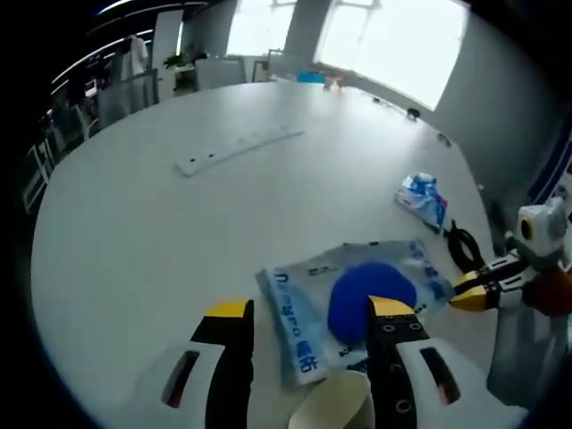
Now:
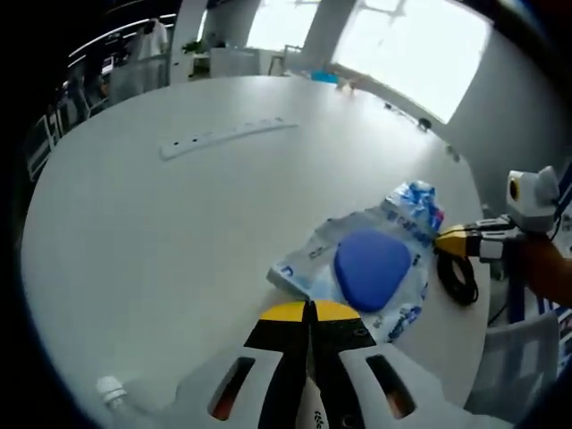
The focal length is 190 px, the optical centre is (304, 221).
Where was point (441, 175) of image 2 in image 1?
[436, 162]
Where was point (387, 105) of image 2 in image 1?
[375, 99]
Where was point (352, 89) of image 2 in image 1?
[340, 88]
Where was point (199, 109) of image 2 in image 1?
[203, 123]
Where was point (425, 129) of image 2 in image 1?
[415, 118]
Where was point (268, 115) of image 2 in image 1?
[273, 124]
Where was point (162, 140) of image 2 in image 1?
[175, 158]
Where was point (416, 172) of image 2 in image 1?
[414, 163]
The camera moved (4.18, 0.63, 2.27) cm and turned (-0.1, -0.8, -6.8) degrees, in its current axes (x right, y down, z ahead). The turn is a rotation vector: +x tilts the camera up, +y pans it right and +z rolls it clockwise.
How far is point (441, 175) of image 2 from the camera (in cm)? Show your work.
In image 1: (436, 162)
Lens distortion: too large to triangulate
Estimated depth ≈ 51.3 cm
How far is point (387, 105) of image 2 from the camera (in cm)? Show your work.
In image 1: (375, 99)
Lens distortion: too large to triangulate
Estimated depth ≈ 113.9 cm
